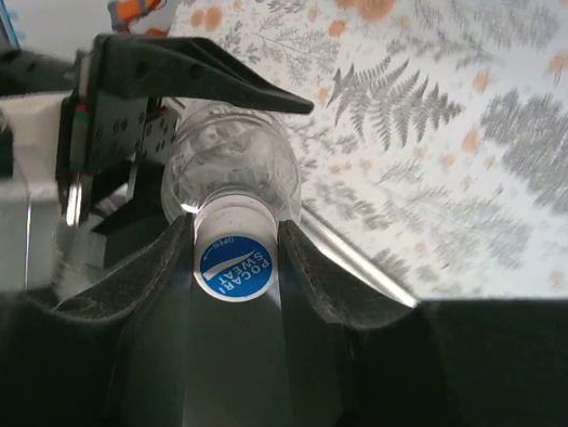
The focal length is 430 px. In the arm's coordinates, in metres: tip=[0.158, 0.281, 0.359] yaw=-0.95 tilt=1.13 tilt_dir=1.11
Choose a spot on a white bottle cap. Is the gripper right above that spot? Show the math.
White bottle cap: pixel (234, 266)
Spot straight below the gripper: (237, 225)
Error right in the picture ≈ 0.007 m
Error up in the picture ≈ -0.012 m
Picture right, in the arm's axes = (cos(yaw), sin(yaw)) = (cos(-0.95), sin(-0.95)) = (0.582, -0.813)
Picture up, in the arm's axes = (-sin(yaw), cos(yaw)) = (0.813, 0.582)
Move = error right * picture right + error up * picture up = 0.007 * (0.582, -0.813) + (-0.012) * (0.813, 0.582) = (-0.006, -0.013) m
Goal = tip + move = (0.158, 0.281) + (-0.006, -0.013) = (0.152, 0.268) m
Distance to move = sqrt((-0.006)^2 + (-0.013)^2) = 0.014 m
Lined up (within 0.02 m)? 0.014 < 0.02, so yes
